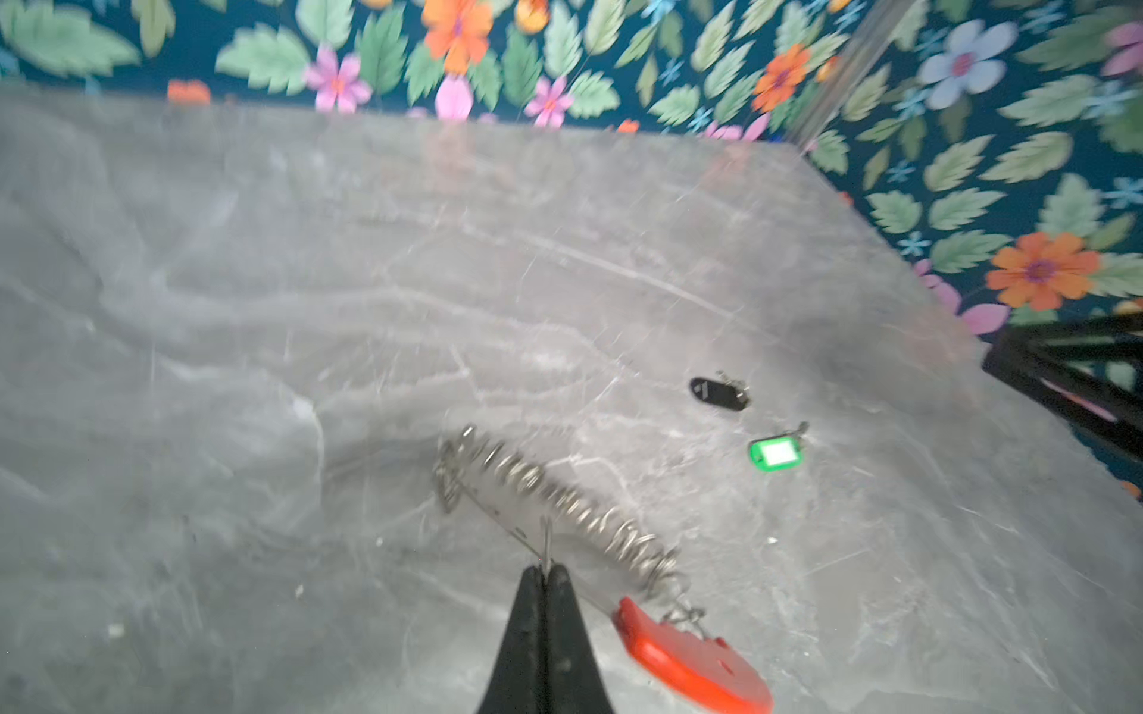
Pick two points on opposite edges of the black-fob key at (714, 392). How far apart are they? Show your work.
Real size: about 5.2 cm
Endpoints: (690, 386), (749, 401)
Size in the image = sqrt((749 - 690)^2 + (401 - 386)^2) = 61 px
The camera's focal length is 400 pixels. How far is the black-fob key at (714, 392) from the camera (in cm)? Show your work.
Distance = focal length * real size / size in the image = 400 * 5.2 / 61 = 34.1 cm
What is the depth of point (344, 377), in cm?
26.1
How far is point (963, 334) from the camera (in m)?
0.49
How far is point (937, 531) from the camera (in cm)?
31.8
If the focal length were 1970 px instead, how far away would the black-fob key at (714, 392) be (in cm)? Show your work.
Distance = focal length * real size / size in the image = 1970 * 5.2 / 61 = 167.9 cm
